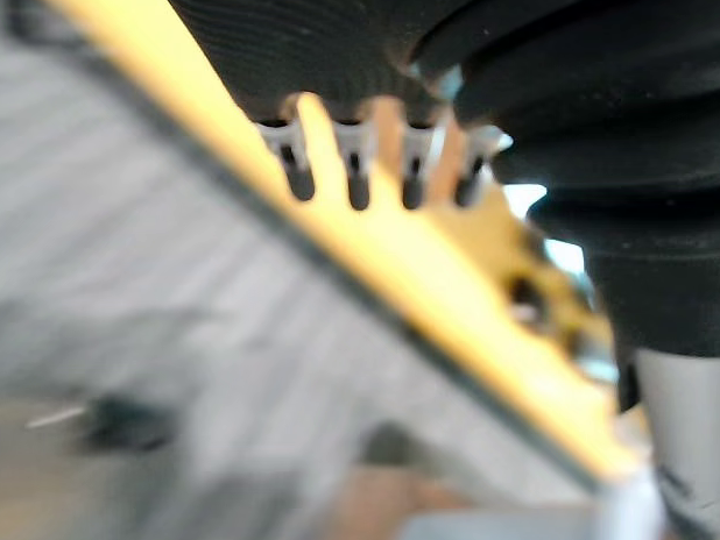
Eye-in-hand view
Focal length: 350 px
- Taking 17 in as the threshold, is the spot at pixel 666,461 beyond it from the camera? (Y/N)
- N
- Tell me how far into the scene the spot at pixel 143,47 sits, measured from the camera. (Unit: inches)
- 19.6 in from the camera.
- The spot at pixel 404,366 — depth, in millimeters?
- Approximately 739 mm.
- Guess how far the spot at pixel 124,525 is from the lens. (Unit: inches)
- It's about 16.7 in away.
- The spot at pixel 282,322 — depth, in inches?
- Approximately 24.3 in.
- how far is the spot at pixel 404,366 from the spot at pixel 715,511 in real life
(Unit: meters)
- They're about 0.569 m apart.
